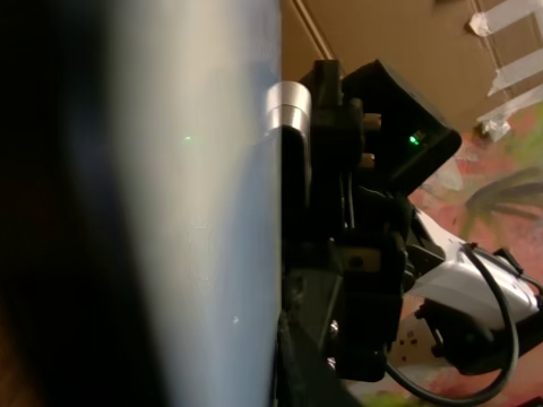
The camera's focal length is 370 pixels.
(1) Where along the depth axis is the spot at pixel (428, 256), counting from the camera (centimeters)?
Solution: I'd estimate 27.9 cm.
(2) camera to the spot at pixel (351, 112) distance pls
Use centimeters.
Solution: The depth is 12.4 cm.
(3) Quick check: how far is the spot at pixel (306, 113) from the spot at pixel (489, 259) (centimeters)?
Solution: Just about 34.6 cm.
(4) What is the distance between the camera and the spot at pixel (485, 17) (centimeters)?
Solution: It's about 79.9 cm away.
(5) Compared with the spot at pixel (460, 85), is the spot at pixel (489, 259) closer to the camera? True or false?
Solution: True.
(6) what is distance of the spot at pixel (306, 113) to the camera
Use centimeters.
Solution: I'd say 11.5 cm.
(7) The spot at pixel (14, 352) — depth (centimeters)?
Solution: Maybe 36.1 cm.
